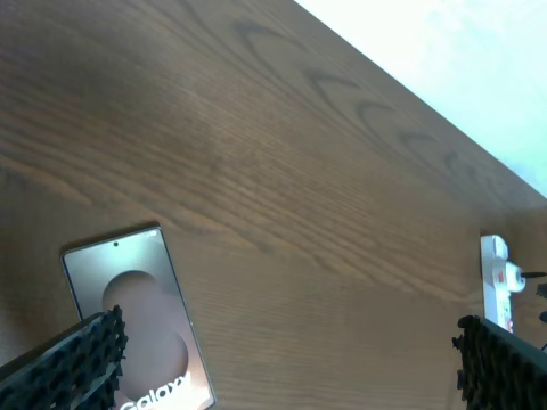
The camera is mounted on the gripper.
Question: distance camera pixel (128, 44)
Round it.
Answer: Its depth is about 36 centimeters.

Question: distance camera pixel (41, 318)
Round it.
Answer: Its depth is about 28 centimeters.

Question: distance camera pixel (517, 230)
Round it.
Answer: Its depth is about 80 centimeters.

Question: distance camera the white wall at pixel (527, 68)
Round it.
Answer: Its depth is about 56 centimeters.

